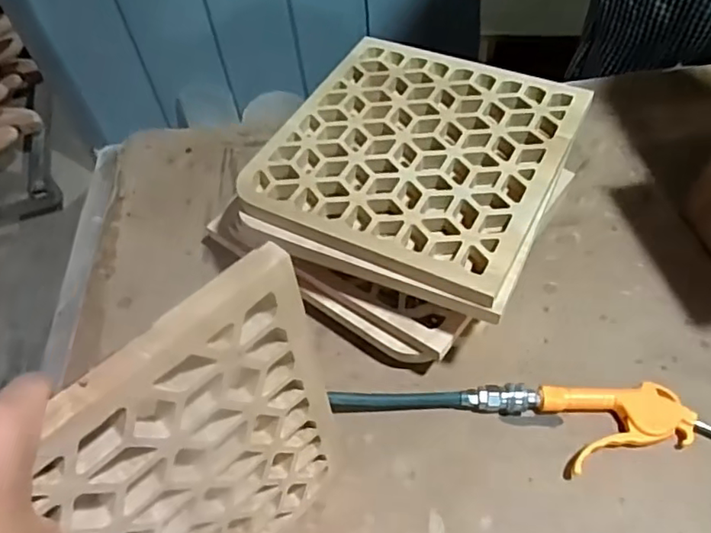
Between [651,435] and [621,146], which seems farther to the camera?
[621,146]

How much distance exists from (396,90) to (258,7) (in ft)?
4.520

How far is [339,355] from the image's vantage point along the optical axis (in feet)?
2.001

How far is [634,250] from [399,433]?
350 mm

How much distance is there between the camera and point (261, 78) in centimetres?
202.2

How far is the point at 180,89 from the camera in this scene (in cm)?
199.0

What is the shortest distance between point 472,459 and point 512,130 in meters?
0.341

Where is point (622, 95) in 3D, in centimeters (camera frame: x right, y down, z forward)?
(39.0, -24.9, 86.5)

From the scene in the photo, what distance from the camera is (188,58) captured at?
193.7cm

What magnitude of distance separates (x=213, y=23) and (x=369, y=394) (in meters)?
1.630

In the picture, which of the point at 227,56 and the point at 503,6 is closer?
the point at 503,6

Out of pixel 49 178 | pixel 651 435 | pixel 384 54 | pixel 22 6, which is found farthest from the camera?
pixel 49 178

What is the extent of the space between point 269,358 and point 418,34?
1.899m

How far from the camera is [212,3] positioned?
1.830 m

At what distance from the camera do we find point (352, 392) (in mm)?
584

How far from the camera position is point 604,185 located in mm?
749

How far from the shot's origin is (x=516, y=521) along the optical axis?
497 mm

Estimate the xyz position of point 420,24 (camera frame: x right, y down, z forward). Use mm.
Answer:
(220, -818, 2006)

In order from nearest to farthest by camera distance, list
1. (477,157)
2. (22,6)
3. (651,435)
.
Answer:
(651,435)
(477,157)
(22,6)

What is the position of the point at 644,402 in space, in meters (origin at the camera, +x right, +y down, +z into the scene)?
(0.266, 0.125, 0.541)

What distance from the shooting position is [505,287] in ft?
1.668

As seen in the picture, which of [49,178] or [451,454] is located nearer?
[451,454]

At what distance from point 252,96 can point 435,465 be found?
1.756m
